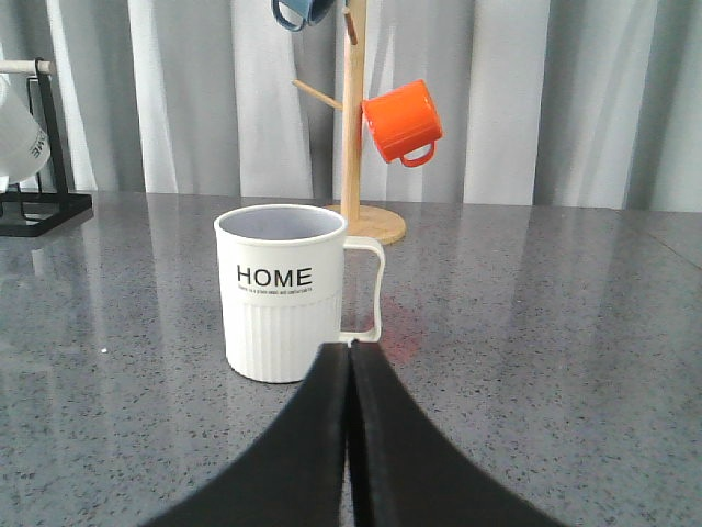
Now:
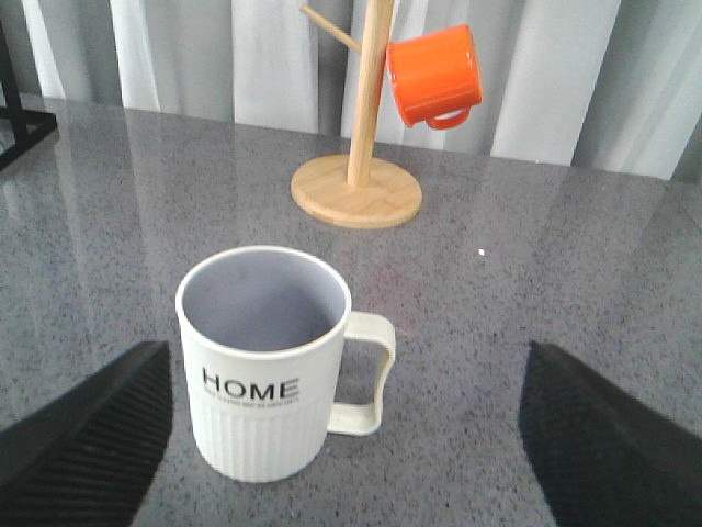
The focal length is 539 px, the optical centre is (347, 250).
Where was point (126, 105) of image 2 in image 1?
[148, 191]
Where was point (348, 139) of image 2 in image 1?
[339, 197]
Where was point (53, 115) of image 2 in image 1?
[89, 196]
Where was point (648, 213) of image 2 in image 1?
[602, 228]
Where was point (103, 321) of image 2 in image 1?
[144, 306]
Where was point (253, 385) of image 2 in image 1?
[276, 271]
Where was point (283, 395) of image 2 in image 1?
[300, 283]
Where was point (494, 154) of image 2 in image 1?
[466, 201]
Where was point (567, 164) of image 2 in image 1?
[529, 204]
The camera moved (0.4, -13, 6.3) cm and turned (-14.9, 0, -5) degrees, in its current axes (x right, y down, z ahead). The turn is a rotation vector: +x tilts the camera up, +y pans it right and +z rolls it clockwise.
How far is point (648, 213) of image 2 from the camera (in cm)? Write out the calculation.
Same point in image 1: (602, 228)
Lens distortion: small
Corrected for the turn = (602, 228) rotated by (14.9, 0, 5) degrees = (620, 107)
Disparity in y = 107 - 213 = -106 px
Pixels from centre = 107 - 250 = -143 px
Depth = (focal length * move down - pixels from centre * move ahead) / disparity = (539 * (-13) - (-143) * 6.3) / (-106) = (-7007 - (-900.9)) / (-106) = -6106.1 / (-106) = 57.6 cm
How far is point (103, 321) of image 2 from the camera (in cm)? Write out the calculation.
Same point in image 1: (144, 306)
Lens distortion: small
Corrected for the turn = (144, 306) rotated by (14.9, 0, 5) degrees = (144, 147)
Disparity in y = 147 - 321 = -174 px
Pixels from centre = 147 - 250 = -103 px
Depth = (focal length * move down - pixels from centre * move ahead) / disparity = (539 * (-13) - (-103) * 6.3) / (-174) = (-7007 - (-648.9)) / (-174) = -6358.1 / (-174) = 36.5 cm
